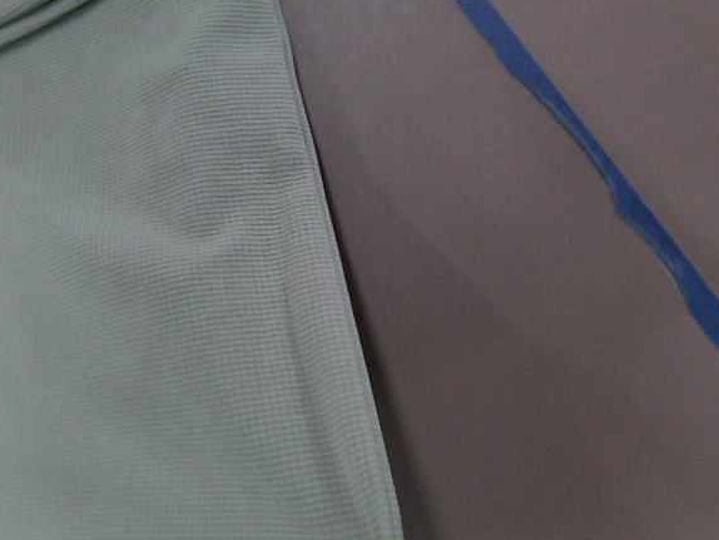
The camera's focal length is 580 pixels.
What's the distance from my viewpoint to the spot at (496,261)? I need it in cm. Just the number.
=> 21.1
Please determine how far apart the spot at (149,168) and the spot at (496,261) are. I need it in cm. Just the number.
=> 14.2
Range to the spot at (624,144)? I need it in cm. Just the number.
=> 20.5
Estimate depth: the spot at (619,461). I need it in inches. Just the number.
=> 7.9
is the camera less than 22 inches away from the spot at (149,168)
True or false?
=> True
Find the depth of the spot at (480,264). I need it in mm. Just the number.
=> 212
